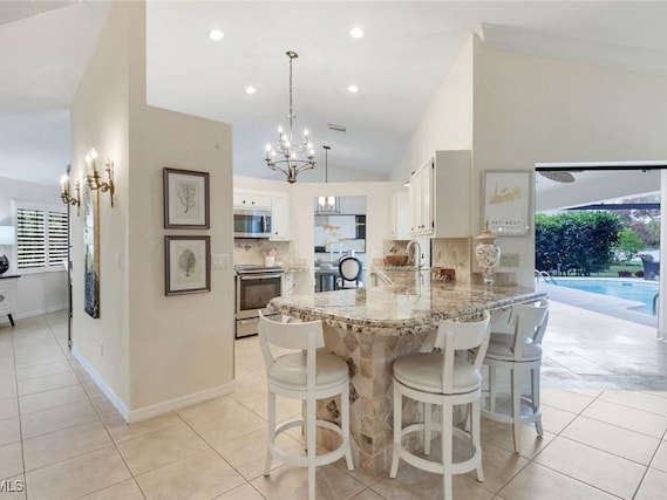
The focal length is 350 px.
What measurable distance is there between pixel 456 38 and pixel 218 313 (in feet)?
10.5

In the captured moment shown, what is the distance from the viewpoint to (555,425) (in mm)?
2634

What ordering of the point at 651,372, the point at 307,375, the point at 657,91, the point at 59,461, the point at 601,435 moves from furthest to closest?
the point at 651,372 → the point at 657,91 → the point at 601,435 → the point at 59,461 → the point at 307,375

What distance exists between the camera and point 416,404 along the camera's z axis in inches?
90.1

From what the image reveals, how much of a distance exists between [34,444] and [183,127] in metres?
2.50

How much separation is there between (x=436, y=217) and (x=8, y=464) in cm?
343

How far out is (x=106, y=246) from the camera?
302 centimetres

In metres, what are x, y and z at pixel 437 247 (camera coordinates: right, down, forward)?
(1.18, -0.03, 4.08)

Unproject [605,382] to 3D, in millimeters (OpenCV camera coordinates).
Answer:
(2566, 1255, 3461)

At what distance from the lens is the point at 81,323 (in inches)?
152

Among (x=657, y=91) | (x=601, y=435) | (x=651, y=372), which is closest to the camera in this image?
(x=601, y=435)

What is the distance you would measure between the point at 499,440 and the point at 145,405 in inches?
101

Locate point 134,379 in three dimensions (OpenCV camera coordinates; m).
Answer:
(-1.50, 0.98, 2.58)

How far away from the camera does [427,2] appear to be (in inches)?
107

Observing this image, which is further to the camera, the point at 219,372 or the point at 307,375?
the point at 219,372

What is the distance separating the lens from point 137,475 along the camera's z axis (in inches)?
77.5

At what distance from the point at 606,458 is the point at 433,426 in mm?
1142

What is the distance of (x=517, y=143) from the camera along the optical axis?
309cm

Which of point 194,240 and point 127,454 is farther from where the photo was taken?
point 194,240

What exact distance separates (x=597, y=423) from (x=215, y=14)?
4587mm

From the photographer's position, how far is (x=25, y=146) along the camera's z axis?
499 cm

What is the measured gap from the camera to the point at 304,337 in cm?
169

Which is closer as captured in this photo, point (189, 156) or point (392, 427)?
point (392, 427)
